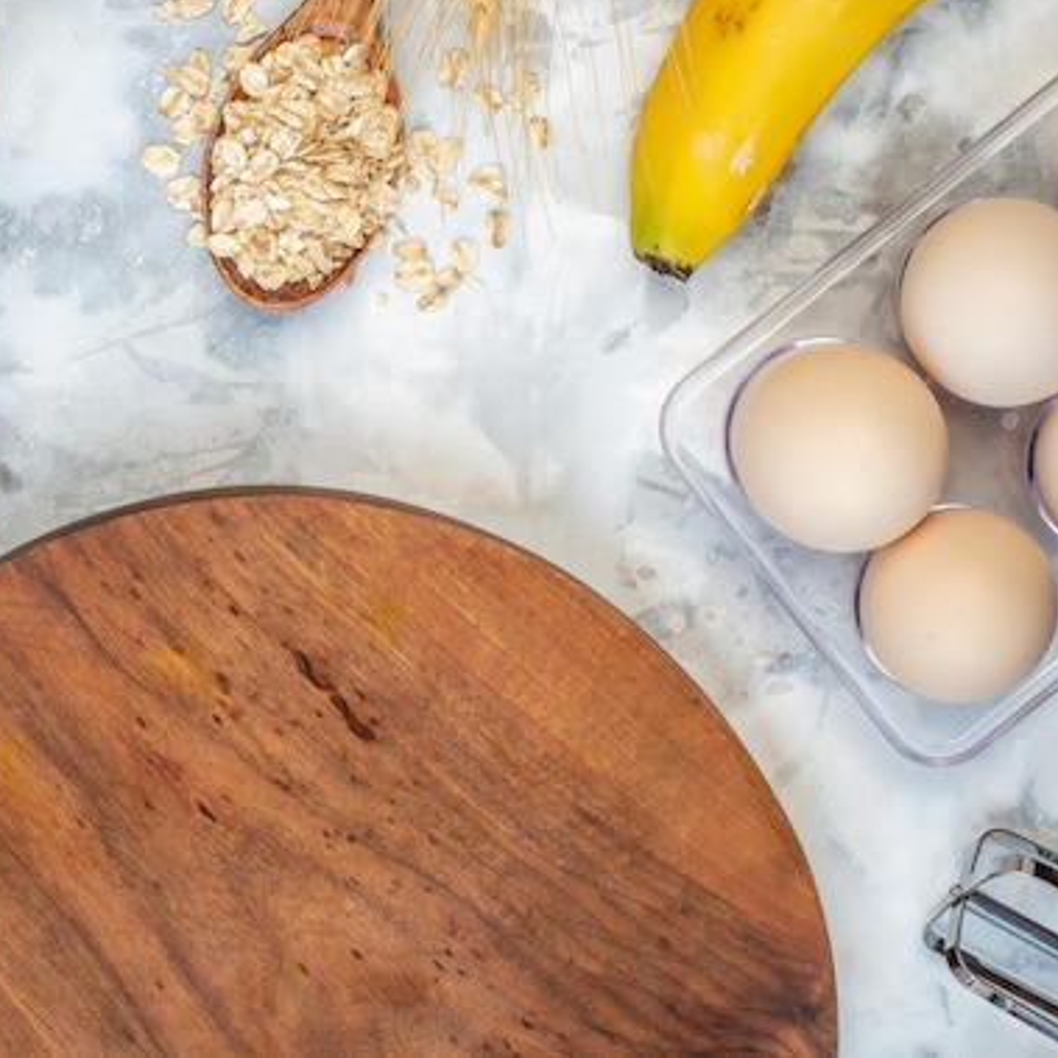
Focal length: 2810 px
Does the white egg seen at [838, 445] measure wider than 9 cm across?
No.

